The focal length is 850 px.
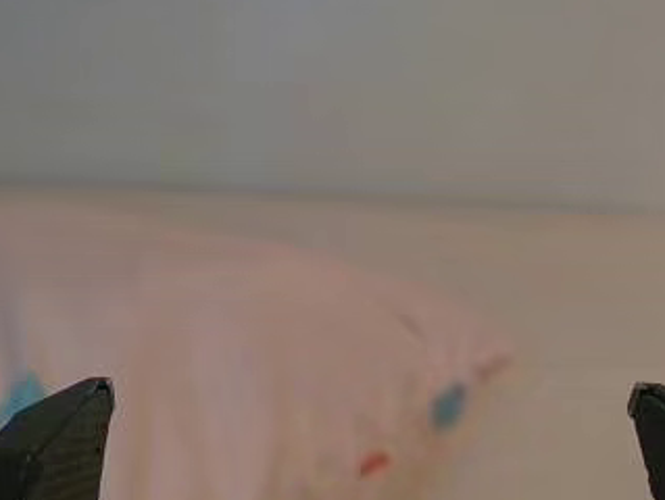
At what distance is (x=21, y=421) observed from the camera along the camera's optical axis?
0.296 ft

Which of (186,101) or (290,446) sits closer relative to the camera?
(290,446)

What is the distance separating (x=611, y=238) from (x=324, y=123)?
0.30m

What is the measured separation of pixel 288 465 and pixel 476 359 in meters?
0.18

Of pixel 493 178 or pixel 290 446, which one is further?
pixel 493 178

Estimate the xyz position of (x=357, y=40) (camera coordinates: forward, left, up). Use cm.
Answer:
(82.9, -2.3, 20.0)

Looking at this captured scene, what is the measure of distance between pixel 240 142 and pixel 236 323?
53.2 cm

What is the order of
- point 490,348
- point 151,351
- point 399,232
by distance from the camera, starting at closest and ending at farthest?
point 151,351 → point 490,348 → point 399,232

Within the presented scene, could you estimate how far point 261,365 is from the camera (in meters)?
0.33

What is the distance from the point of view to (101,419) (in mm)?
105

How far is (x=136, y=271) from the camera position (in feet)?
1.16

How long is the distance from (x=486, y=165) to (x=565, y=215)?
3.83 inches

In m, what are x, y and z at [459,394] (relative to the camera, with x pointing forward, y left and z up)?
(0.466, -0.069, -0.080)

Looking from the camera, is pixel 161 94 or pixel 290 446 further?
pixel 161 94

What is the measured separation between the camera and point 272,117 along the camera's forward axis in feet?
2.79

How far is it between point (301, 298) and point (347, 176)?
496mm

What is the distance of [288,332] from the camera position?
0.36 m

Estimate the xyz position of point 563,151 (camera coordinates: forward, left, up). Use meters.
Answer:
(0.869, -0.231, 0.098)

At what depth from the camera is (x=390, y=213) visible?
86.3cm

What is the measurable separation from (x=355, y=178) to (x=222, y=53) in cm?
18.0

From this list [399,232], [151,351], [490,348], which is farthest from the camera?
[399,232]

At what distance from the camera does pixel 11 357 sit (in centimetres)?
27.4

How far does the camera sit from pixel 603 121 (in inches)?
33.91
